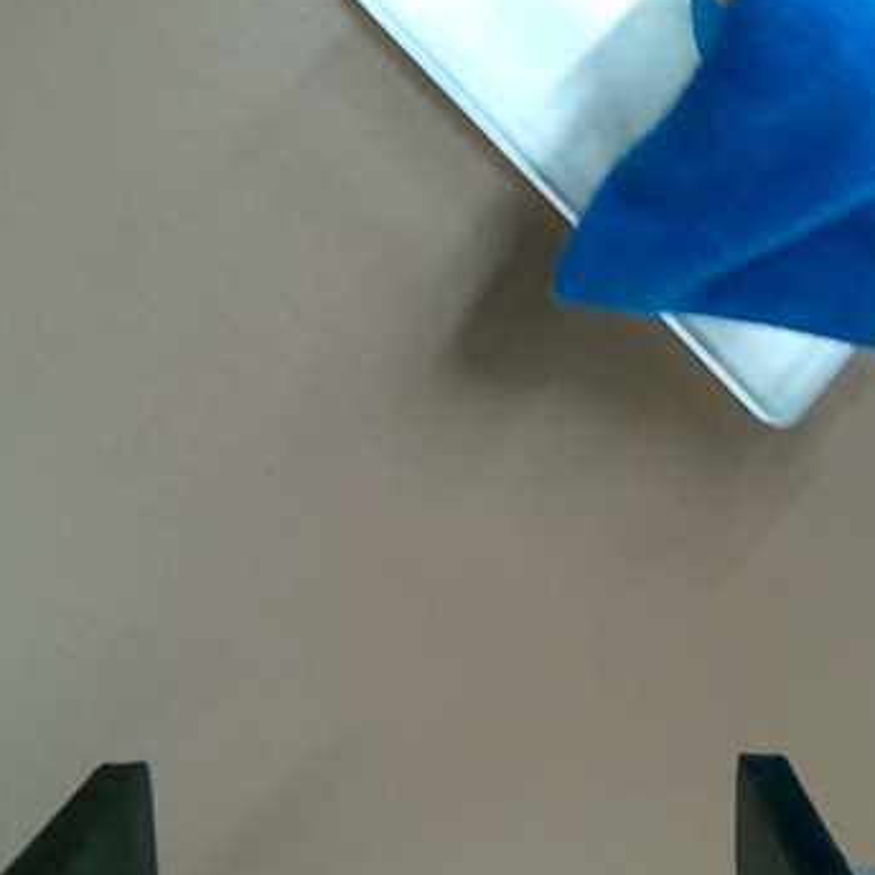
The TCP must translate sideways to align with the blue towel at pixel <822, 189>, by 8.7 centimeters right.
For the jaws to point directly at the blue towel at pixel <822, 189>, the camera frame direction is up.
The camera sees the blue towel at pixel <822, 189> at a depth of 24.1 centimeters.
